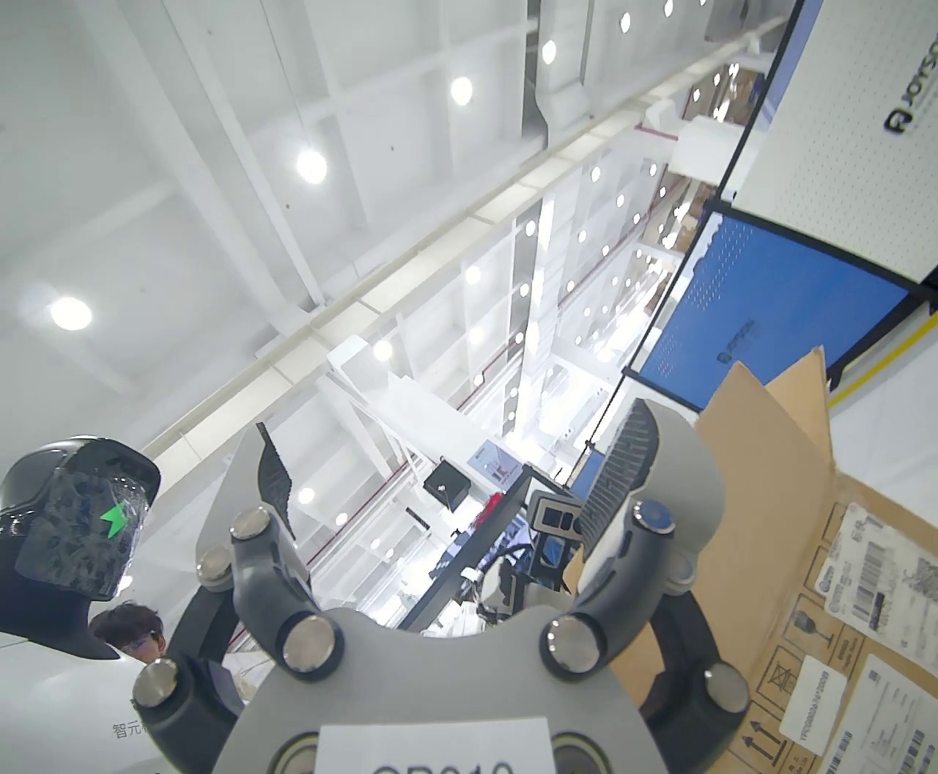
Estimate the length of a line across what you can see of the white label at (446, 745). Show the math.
True size ~ 3.3 cm
Edge pixels: (318, 745), (551, 745)
Apparent size = 551 - 318 = 233 px
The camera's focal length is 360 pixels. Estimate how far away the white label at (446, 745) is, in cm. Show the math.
Distance = focal length * true size / apparent size = 360 * 3.3 / 233 = 5.1 cm
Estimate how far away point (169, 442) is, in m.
3.78
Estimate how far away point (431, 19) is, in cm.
379.7
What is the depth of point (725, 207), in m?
1.77
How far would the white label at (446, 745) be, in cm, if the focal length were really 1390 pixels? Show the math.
Distance = focal length * true size / apparent size = 1390 * 3.3 / 233 = 19.7 cm
